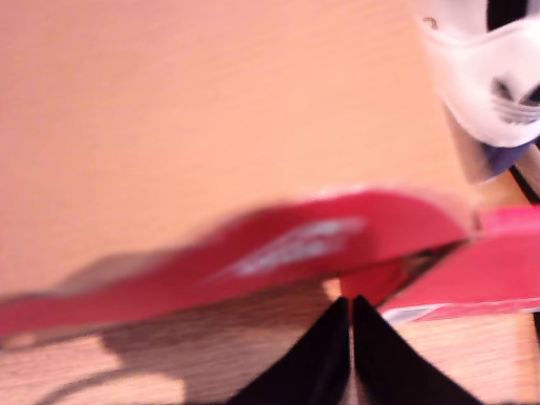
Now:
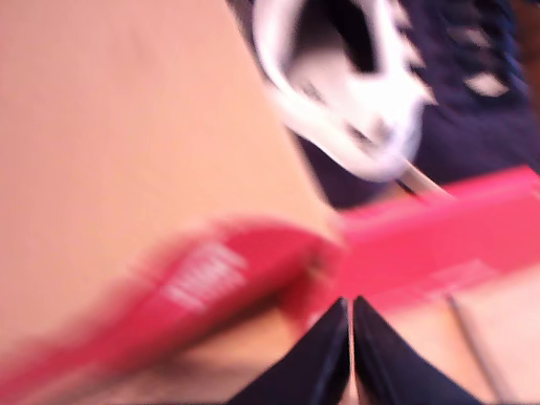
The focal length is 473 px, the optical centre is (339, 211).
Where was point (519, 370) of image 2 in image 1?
out of view
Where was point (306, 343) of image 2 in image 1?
on the gripper
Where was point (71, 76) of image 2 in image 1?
out of view
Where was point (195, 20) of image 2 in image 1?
out of view
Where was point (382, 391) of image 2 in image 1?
on the gripper
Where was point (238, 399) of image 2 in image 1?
on the gripper
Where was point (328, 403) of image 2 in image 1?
on the gripper
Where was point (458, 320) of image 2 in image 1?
out of view
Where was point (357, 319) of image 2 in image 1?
on the gripper
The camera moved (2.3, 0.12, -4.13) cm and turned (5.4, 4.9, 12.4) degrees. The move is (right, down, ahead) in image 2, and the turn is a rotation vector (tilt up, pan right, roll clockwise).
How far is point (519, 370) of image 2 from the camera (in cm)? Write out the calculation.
Match in image 1: out of view, so can't triangulate
Depth ~ 25.7 cm
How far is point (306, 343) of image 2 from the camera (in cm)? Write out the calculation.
Match in image 1: it moves with the camera, so can't triangulate
Depth ~ 10.2 cm
